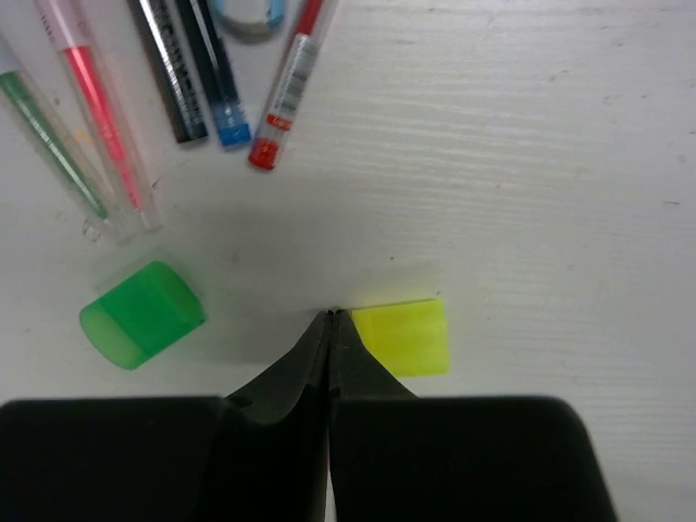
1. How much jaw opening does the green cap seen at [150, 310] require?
35 millimeters
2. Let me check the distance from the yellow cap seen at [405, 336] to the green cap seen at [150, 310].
85 millimeters
